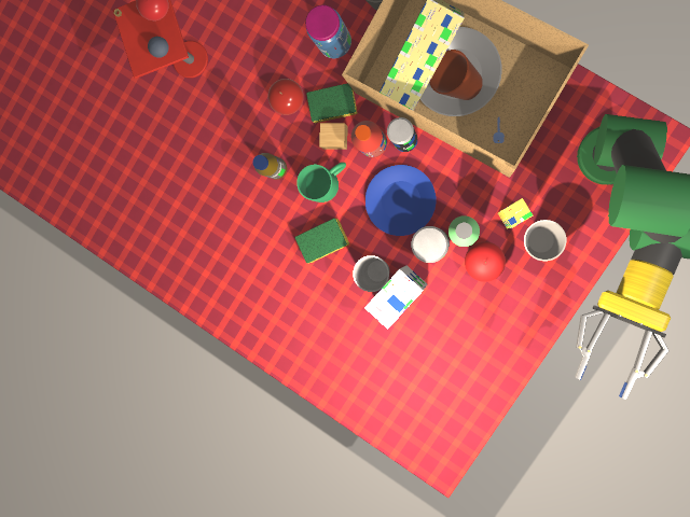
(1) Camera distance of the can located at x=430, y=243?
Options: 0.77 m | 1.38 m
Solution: 1.38 m
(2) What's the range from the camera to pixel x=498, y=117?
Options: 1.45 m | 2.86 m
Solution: 1.45 m
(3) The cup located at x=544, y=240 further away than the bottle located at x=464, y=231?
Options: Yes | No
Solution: Yes
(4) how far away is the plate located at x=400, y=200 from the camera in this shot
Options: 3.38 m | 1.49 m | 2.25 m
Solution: 1.49 m
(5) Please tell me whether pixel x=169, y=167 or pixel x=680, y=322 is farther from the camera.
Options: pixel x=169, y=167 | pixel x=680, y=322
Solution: pixel x=680, y=322
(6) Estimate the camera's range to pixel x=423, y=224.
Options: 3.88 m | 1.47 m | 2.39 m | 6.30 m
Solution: 1.47 m
